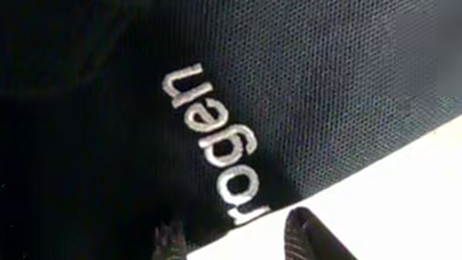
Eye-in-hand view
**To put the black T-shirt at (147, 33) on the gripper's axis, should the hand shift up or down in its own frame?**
Go up.

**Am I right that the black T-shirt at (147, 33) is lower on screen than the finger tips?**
No.

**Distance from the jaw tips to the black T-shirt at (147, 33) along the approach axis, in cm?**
0.6 cm.

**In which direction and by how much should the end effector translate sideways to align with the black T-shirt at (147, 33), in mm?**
Should be 16 mm to the left.

